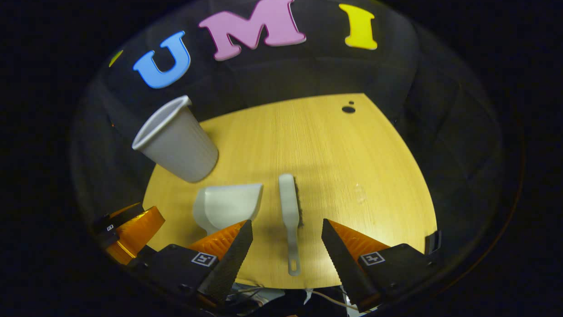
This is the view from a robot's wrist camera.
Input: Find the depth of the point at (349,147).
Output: 39.6 centimetres.
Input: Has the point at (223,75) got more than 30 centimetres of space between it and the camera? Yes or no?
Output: Yes.
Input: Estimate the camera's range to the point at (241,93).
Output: 56.5 centimetres.
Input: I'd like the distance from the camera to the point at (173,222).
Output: 33.1 centimetres.
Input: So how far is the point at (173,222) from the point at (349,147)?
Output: 62.1 centimetres.
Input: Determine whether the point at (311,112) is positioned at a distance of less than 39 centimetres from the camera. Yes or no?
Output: No.
